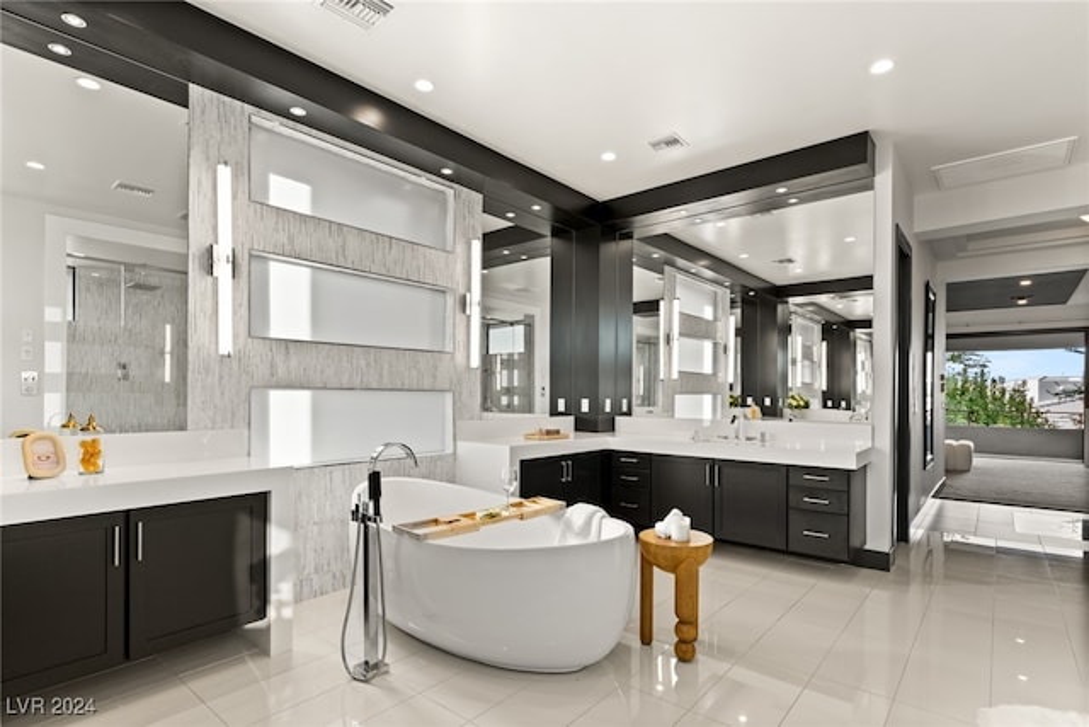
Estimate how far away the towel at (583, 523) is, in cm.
314.1
